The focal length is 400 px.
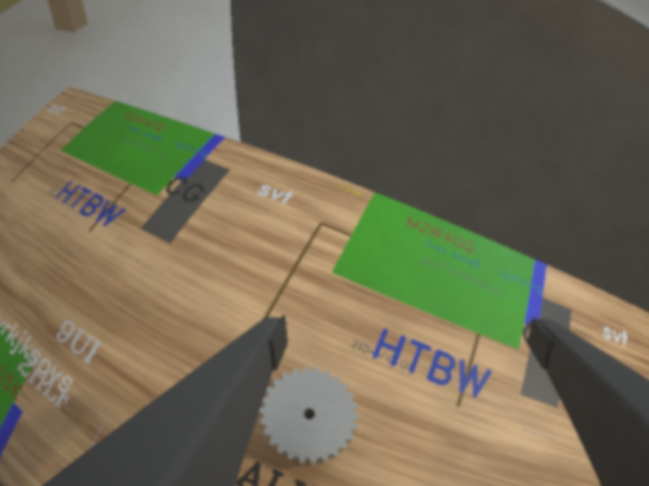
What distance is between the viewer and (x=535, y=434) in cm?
20.4

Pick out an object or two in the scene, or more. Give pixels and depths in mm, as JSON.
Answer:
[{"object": "gear", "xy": [309, 432], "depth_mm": 185}]

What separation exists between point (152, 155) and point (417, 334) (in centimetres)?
25.7

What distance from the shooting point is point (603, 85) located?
1.387 ft

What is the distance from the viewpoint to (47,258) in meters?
0.257

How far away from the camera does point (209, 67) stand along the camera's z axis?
1.955m

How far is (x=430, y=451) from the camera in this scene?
0.200 meters

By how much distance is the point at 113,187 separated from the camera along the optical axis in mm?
297

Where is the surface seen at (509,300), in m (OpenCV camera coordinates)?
(0.129, 0.040, 0.259)

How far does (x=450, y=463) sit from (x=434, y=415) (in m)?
0.030

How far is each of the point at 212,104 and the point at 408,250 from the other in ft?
5.682

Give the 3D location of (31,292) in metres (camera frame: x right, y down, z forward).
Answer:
(-0.217, 0.033, 0.240)

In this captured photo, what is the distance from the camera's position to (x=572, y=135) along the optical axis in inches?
19.82

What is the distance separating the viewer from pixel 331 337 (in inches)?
9.40
